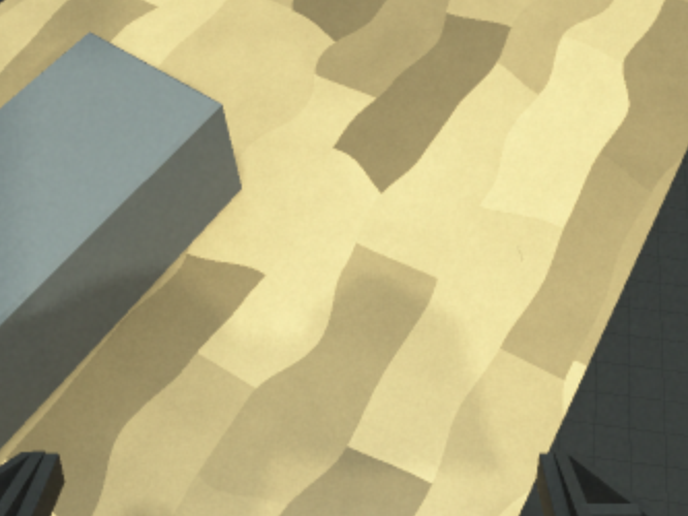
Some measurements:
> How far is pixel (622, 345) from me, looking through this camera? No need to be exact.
10 inches
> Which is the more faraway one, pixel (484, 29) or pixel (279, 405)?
Pixel (484, 29)
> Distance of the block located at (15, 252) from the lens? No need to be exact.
9 inches
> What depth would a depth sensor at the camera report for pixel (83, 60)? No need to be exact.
10 inches
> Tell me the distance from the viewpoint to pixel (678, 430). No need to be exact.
9 inches
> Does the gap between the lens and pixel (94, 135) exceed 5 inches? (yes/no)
Yes
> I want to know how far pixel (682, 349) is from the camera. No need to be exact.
10 inches
